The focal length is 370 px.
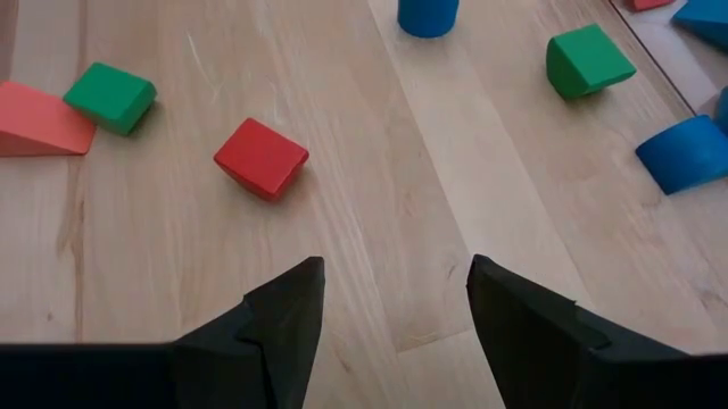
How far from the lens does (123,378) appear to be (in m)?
0.035

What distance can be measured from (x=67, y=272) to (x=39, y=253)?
0.80 inches

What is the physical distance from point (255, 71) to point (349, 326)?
164mm

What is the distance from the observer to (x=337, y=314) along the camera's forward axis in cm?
17.2

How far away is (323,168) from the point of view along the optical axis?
202mm

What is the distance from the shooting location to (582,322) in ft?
0.223

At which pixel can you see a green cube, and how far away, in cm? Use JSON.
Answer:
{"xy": [108, 97], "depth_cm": 19.9}

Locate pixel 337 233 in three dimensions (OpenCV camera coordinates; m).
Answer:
(-0.015, 0.013, 0.187)

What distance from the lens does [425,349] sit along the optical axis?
16.5 cm

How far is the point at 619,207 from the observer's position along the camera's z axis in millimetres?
187

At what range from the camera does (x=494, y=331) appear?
90mm

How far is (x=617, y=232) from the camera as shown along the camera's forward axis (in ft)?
0.597

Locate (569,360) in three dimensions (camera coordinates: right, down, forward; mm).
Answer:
(35, 26, 63)

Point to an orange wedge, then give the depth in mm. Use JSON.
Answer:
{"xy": [39, 120], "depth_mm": 198}

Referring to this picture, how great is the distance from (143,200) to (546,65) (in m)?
0.241

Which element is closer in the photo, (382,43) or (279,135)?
(279,135)

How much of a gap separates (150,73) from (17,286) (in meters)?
0.139

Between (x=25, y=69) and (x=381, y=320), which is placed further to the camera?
(x=25, y=69)

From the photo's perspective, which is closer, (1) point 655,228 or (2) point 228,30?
(1) point 655,228

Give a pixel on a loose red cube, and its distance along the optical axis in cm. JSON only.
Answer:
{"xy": [261, 158], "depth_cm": 18.2}
